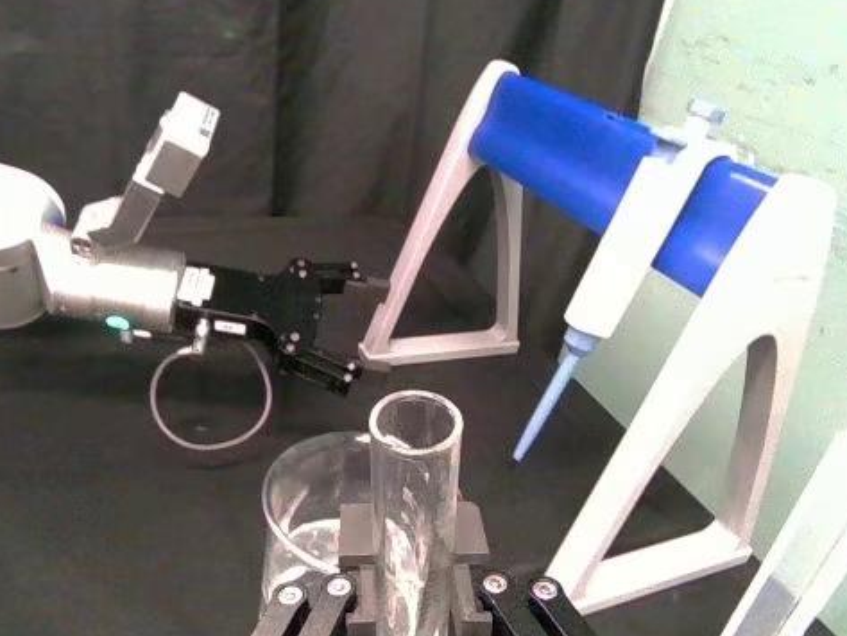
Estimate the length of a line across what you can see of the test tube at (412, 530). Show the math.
Real size ≈ 1.6 cm
Edges: (373, 530), (455, 530)
Size in the image = 455 - 373 = 82 px
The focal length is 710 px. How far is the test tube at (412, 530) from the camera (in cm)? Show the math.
Distance from the camera = focal length × real size / size in the image = 710 × 1.6 / 82 = 13.9 cm
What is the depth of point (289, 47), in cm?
84.6
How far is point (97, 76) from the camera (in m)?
0.798
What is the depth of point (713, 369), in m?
0.360
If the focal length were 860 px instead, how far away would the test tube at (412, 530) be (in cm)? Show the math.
Distance from the camera = focal length × real size / size in the image = 860 × 1.6 / 82 = 16.8 cm
